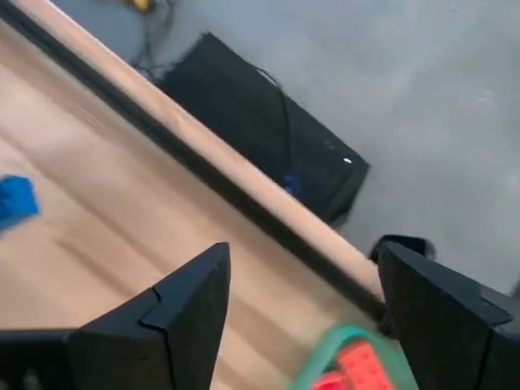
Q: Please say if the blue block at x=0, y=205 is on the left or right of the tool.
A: left
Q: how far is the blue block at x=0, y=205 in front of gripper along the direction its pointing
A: about 6.1 in
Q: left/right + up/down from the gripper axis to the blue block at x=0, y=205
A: 8.8 in to the left, 1.8 in down
